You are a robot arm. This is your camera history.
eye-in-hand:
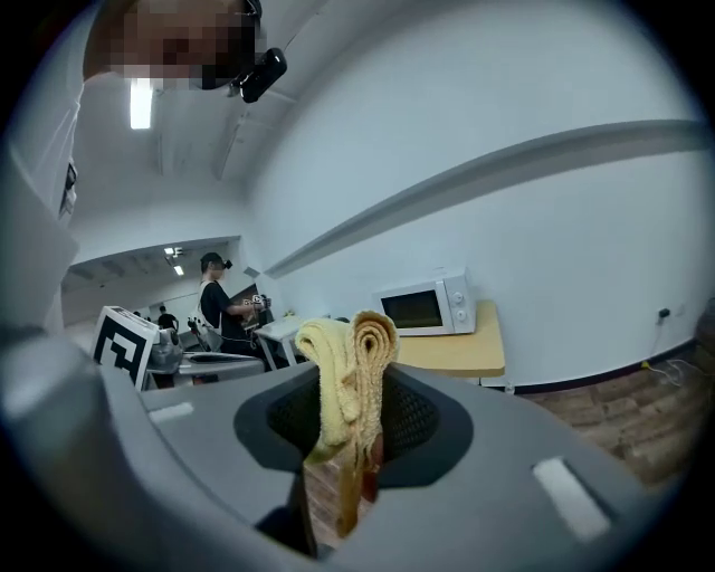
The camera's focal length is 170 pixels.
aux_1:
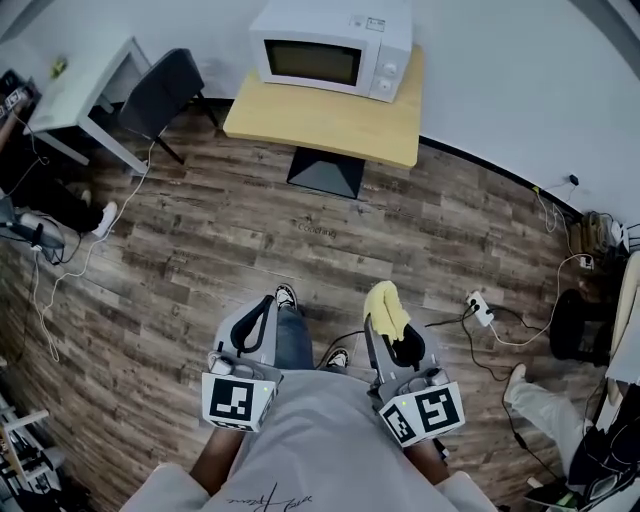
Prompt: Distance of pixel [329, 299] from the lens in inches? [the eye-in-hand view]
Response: approx. 68.0 inches

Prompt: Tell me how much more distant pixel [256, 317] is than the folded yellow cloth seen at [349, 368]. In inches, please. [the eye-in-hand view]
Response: approx. 79.2 inches

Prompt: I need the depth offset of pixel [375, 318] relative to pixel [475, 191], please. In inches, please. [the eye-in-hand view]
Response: approx. -26.5 inches

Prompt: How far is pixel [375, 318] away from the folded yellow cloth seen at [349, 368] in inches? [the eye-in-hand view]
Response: approx. 1.2 inches

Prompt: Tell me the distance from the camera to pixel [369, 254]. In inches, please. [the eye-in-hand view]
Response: approx. 51.4 inches

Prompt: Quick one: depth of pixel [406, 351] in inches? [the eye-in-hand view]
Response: approx. 26.3 inches

